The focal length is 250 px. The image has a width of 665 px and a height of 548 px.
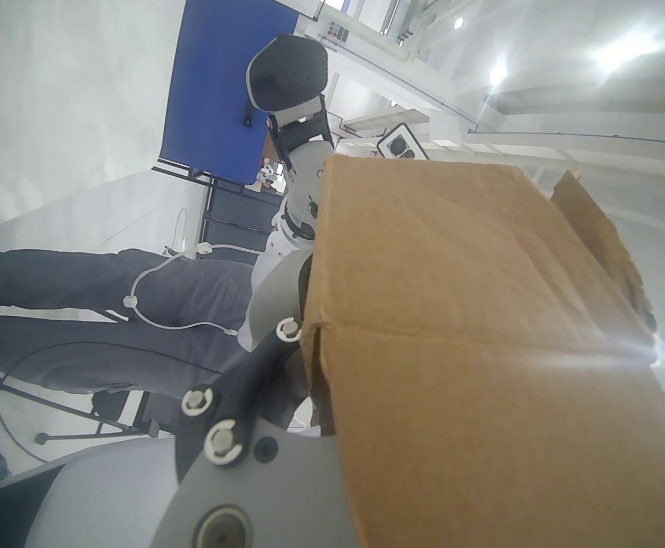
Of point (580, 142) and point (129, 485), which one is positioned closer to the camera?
point (129, 485)

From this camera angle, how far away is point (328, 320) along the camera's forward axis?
68 millimetres

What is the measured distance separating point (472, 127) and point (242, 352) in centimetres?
635.0

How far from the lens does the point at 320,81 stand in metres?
0.177

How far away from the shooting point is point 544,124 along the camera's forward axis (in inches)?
159.31

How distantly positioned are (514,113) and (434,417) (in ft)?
20.624

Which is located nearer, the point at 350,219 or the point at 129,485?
the point at 350,219

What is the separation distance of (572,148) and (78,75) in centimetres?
525.5

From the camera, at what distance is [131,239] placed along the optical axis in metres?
1.898

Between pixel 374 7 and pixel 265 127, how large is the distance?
6497mm

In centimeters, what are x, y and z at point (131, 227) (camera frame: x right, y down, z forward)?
(-156.0, -36.3, 185.8)

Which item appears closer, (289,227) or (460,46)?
(289,227)

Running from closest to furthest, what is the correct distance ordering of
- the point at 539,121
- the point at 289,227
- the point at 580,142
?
the point at 289,227 → the point at 580,142 → the point at 539,121

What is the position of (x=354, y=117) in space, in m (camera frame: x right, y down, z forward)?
(0.609, -4.394, 7.039)

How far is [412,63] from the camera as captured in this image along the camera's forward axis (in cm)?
477.8

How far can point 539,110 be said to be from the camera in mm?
4069

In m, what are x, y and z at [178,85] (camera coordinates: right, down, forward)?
(-0.338, -0.415, 0.520)

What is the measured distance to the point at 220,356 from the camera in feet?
2.318

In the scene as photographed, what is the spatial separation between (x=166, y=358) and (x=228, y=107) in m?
0.657

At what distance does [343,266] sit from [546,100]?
585.6 cm

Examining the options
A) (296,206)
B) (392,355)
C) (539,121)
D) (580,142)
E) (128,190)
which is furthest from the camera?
(539,121)

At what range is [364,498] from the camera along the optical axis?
1.94 inches

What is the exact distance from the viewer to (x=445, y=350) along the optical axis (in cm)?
6.6
